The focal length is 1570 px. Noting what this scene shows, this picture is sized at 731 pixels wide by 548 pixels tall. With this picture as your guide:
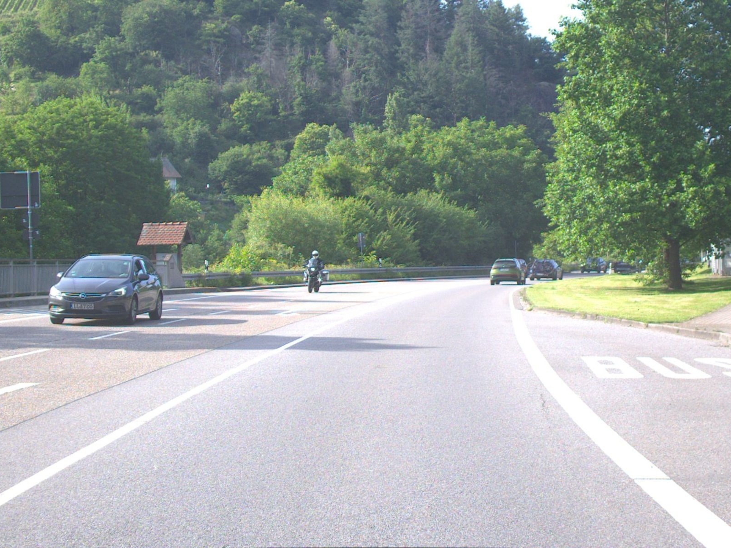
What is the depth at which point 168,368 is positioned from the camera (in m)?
20.8

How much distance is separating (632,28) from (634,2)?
1165 mm

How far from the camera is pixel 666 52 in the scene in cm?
6231

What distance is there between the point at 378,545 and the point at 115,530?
149 cm

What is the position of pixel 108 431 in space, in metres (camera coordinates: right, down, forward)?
(-2.22, 1.35, 13.54)

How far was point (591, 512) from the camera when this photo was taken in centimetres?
940

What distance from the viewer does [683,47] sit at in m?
64.1

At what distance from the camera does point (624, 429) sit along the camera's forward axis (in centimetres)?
1400

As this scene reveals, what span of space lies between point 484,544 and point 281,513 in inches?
61.4

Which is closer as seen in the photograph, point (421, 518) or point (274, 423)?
point (421, 518)

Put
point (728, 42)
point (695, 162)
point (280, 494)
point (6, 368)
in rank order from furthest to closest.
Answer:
point (728, 42)
point (695, 162)
point (6, 368)
point (280, 494)

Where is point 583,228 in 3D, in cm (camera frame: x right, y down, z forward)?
(888, -184, 6362)

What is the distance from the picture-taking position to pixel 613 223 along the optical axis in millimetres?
60714

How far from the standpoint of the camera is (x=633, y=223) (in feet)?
198

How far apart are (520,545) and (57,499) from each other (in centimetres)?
311

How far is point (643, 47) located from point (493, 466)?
52.6 metres

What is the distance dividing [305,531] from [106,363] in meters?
13.5

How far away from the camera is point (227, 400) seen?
53.8 ft

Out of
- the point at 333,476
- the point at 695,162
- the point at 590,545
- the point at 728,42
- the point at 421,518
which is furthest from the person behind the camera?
the point at 728,42

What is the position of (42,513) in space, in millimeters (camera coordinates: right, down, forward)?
(-1915, 1411, 9301)

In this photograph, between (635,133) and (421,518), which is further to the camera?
(635,133)

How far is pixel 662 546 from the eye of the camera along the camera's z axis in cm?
844

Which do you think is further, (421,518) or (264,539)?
(421,518)
